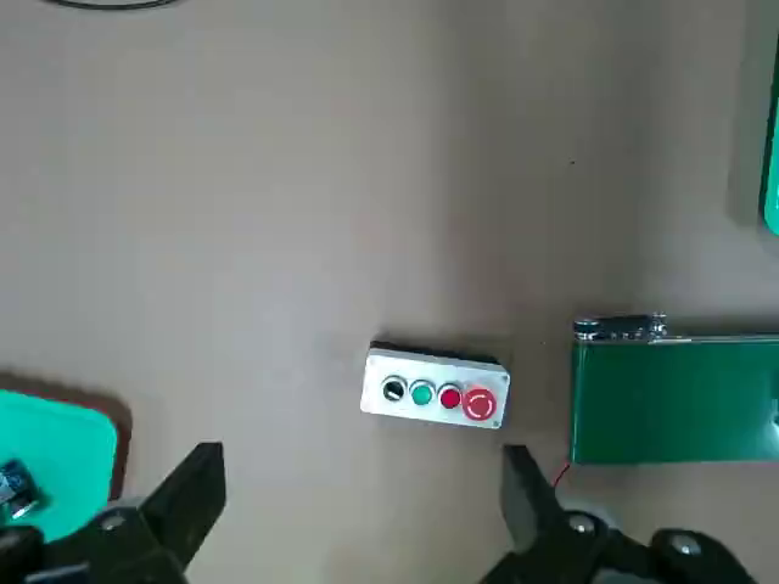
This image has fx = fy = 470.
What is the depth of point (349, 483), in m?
0.647
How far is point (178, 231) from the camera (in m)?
0.591
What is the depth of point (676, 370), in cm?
55.8
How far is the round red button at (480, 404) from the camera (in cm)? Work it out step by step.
True size ≈ 3.8 cm
Edge pixels: (480, 387), (480, 420)
Size in pixels = 420 − 387 = 33 px
Depth = focal length × true size / size in pixels = 470 × 3.8 / 33 = 54.1 cm
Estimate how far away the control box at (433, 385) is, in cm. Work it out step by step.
True size ≈ 17.1 cm
Edge pixels: (364, 376), (507, 396)
Size in pixels = √((507 − 364)² + (396 − 376)²) = 144 px
Depth = focal length × true size / size in pixels = 470 × 17.1 / 144 = 55.8 cm
